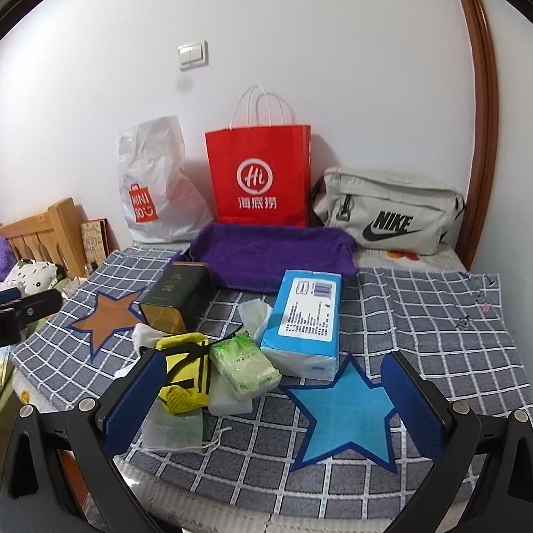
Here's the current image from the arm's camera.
What's the camera depth reading for the dark book at (174,304) (metres)?
Answer: The dark book at (174,304) sits about 0.336m away.
Quick check: width of the blue box (metres)?
Answer: 0.086m
Of the two, the blue box and the purple towel, which is closest to the camera?
Answer: The blue box, I think.
